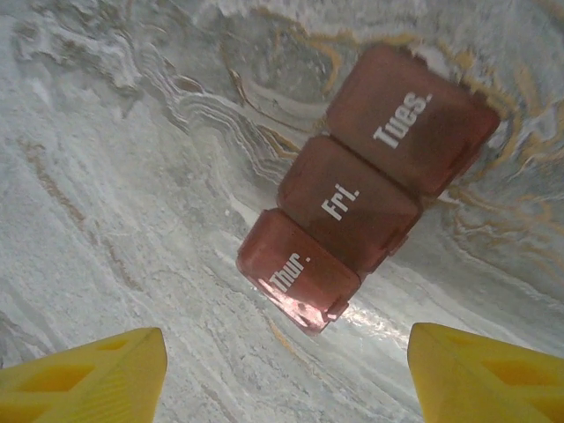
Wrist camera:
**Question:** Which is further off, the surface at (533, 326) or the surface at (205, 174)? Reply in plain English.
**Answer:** The surface at (205, 174) is the more distant one.

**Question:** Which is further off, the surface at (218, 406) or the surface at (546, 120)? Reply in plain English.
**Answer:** The surface at (218, 406) is the more distant one.

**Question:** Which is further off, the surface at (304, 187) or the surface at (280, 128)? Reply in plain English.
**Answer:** The surface at (280, 128) is the more distant one.

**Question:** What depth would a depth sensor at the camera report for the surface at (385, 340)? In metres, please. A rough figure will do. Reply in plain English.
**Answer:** Close to 0.13m.

